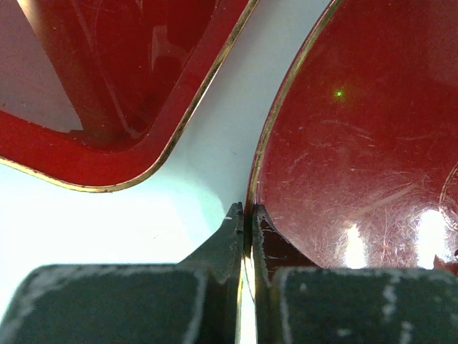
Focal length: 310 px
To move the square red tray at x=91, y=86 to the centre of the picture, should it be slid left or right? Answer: Right.
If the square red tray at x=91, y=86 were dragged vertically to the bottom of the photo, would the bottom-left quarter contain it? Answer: Yes.
